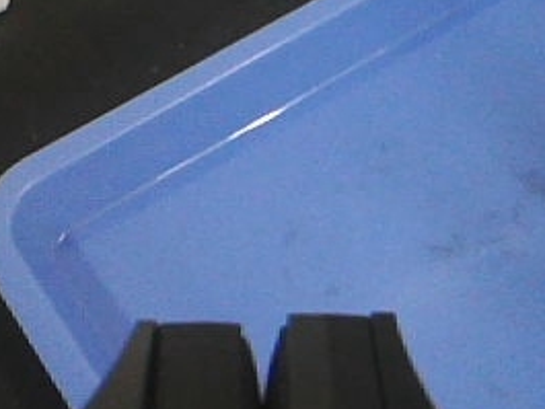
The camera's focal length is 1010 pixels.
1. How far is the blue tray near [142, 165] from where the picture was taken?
Approximately 0.428 m.
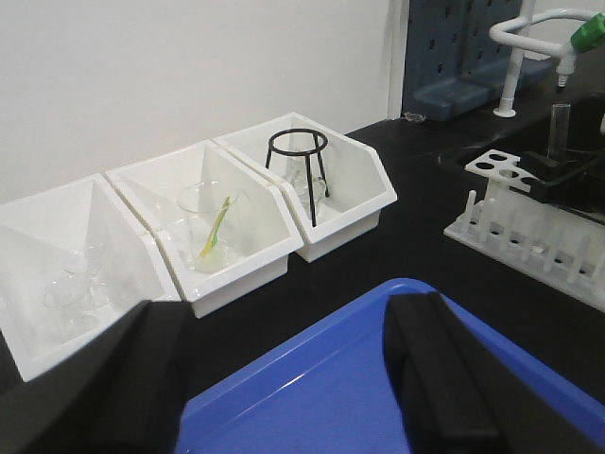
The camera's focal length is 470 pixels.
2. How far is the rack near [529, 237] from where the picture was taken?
Approximately 0.583 m.
